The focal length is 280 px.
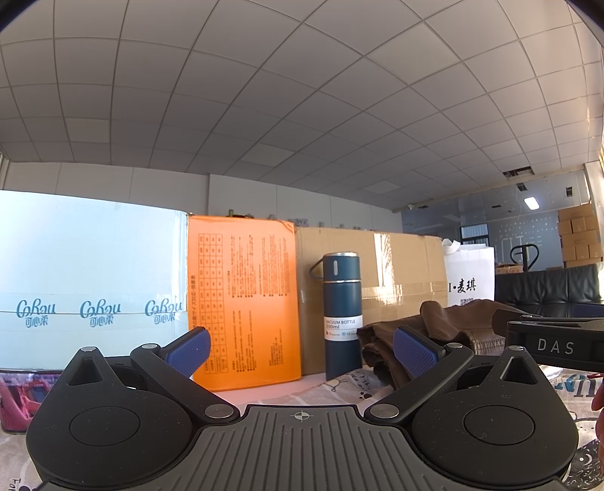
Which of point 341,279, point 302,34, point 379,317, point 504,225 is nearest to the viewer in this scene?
point 341,279

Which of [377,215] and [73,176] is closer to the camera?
[73,176]

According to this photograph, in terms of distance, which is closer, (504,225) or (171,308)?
(171,308)

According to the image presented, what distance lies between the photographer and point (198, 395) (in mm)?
65

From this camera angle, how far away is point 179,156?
315.6 cm

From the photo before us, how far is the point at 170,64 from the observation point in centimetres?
161.0

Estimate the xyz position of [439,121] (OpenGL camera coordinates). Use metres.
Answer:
(1.447, 1.451, -2.502)

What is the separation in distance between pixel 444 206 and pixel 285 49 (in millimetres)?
4719

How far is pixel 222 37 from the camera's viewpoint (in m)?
1.45

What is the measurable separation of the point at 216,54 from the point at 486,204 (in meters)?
5.18

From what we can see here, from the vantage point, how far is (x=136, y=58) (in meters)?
1.44

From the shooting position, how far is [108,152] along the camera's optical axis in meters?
2.72

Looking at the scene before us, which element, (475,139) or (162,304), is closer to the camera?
(162,304)

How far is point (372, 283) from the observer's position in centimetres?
55.2

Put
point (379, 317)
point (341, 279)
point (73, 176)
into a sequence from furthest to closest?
point (73, 176)
point (379, 317)
point (341, 279)

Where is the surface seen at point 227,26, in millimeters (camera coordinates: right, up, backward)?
(-505, 1531, -1350)

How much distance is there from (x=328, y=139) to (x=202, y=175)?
1.88 meters

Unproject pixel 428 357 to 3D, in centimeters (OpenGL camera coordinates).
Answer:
(4.6, -3.7, -9.3)

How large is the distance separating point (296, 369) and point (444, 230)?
587.1 cm

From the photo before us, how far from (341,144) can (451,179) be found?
220.9cm

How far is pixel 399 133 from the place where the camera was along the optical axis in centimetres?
286.0

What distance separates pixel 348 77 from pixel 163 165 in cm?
265.9

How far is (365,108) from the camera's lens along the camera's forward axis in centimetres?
241.8
